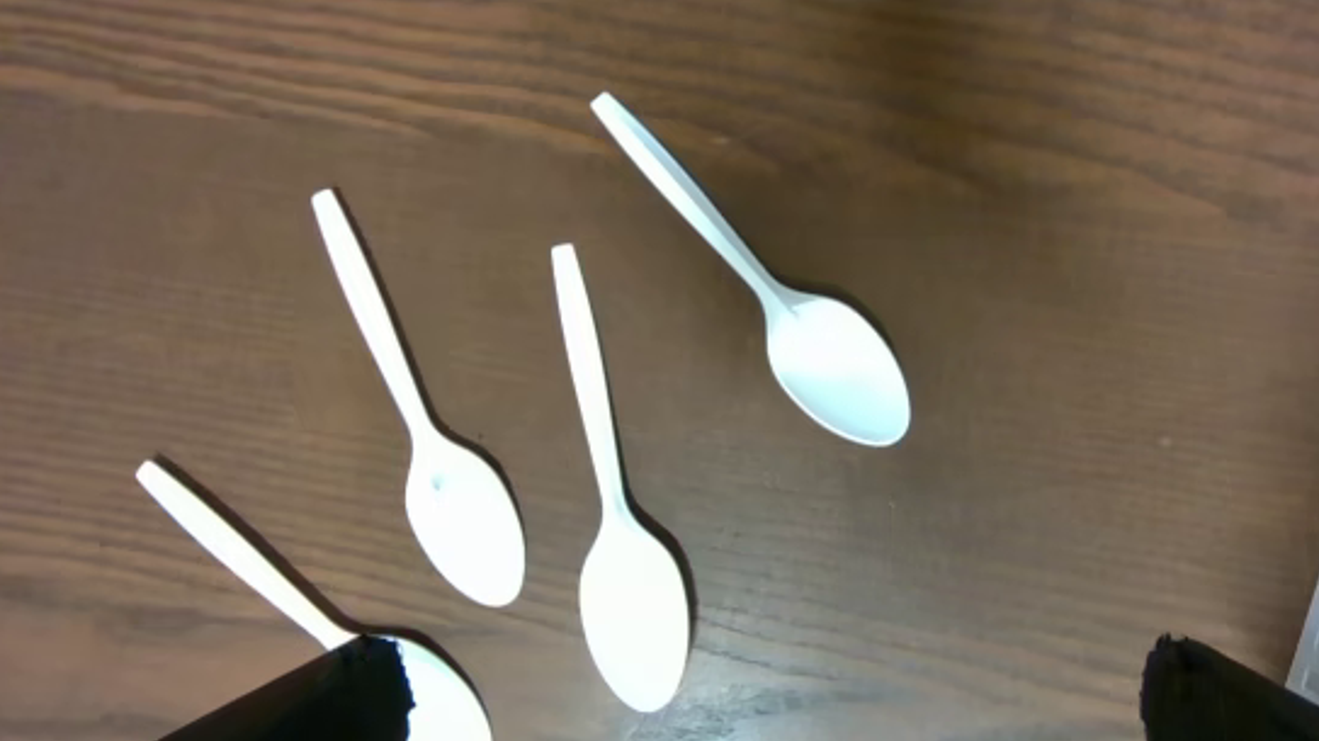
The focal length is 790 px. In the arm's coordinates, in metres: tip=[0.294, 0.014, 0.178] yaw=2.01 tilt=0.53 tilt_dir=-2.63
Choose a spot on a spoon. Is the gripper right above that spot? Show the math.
Spoon: at (834, 360)
Going straight down, the gripper lands at: (783, 536)
Offset right in the picture ≈ 0.018 m
Offset up in the picture ≈ 0.062 m
Picture right, in the arm's axes = (cos(yaw), sin(yaw)) = (cos(2.01), sin(2.01)) = (-0.425, 0.905)
Picture up, in the arm's axes = (-sin(yaw), cos(yaw)) = (-0.905, -0.425)
Move = offset right * picture right + offset up * picture up = 0.018 * (-0.425, 0.905) + 0.062 * (-0.905, -0.425) = (-0.064, -0.010) m
Target = tip + move = (0.294, 0.014) + (-0.064, -0.010) = (0.230, 0.004) m
Length of the move = sqrt((-0.064)^2 + (-0.010)^2) = 0.065 m
Lined up (within 0.02 m)? 0.065 >= 0.02, so no
